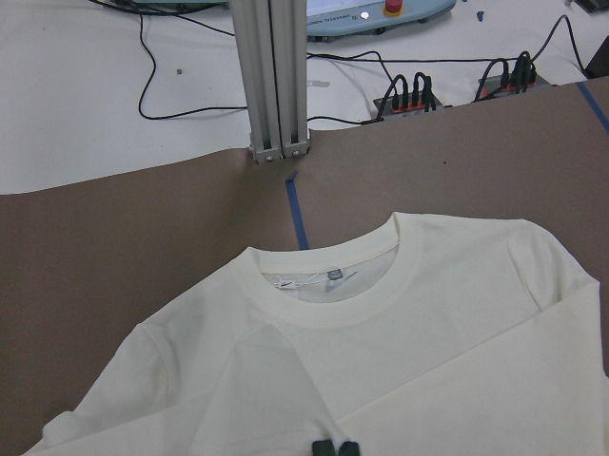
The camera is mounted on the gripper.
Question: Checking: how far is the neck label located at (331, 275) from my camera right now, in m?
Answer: ~0.459 m.

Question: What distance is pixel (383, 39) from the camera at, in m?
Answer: ~0.776 m.

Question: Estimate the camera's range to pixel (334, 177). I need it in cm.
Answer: ~51.9 cm.

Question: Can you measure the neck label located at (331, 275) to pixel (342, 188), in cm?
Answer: ~11.0 cm.

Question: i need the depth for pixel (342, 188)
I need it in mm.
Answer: ~511 mm.

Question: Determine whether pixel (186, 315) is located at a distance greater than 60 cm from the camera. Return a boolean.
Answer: False

